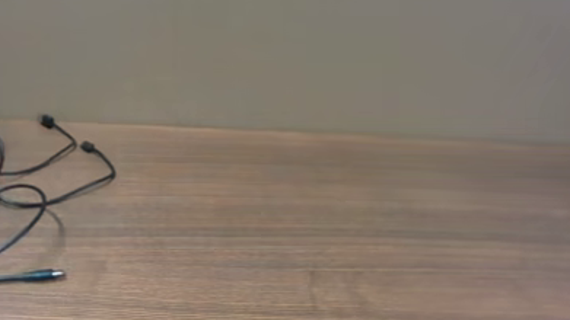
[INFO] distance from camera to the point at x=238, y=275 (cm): 37
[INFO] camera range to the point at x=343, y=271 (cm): 39
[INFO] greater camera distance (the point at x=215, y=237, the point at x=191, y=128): point at x=191, y=128
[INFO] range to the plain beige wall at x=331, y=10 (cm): 58
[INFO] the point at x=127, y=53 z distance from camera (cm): 57
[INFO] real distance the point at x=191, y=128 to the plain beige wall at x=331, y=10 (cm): 22
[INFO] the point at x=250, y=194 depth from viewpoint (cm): 48
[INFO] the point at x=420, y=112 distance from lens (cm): 65
